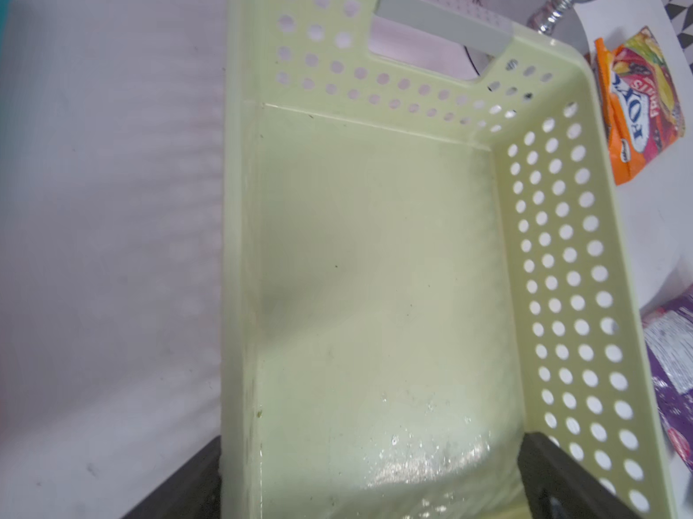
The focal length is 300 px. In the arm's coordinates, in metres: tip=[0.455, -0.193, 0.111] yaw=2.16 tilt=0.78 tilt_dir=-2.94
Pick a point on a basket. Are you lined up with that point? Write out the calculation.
Basket: pixel (432, 319)
Spot straight below the gripper: (310, 397)
Offset right in the image ≈ 0.082 m
Offset up in the image ≈ 0.044 m
Image right, in the arm's axes = (cos(yaw), sin(yaw)) = (cos(2.16), sin(2.16)) = (-0.556, 0.831)
Image up, in the arm's axes = (-sin(yaw), cos(yaw)) = (-0.831, -0.556)
Move = offset right × image right + offset up × image up = 0.082 × (-0.556, 0.831) + 0.044 × (-0.831, -0.556) = (-0.082, 0.044) m
Goal = tip + move = (0.455, -0.193) + (-0.082, 0.044) = (0.373, -0.149) m
Length of the move = √((-0.082)² + 0.044²) = 0.093 m
Lined up (within 0.02 m)? 0.093 ≥ 0.02, so no
